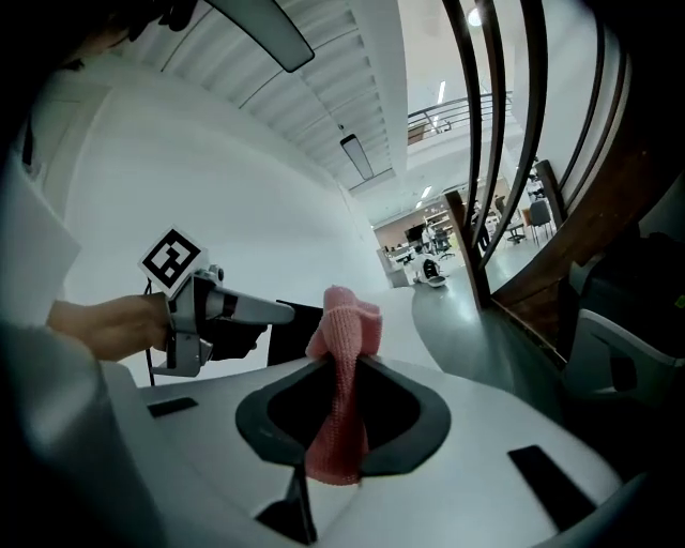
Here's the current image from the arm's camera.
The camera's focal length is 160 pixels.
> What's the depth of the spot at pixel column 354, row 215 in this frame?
That's 297cm.
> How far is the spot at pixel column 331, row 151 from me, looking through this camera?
It's roughly 189cm from the lens.
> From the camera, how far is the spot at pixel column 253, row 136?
Roughly 90cm.
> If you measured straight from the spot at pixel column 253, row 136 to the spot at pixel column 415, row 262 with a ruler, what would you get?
approx 332cm
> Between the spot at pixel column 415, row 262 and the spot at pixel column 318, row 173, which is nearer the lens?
The spot at pixel column 318, row 173.
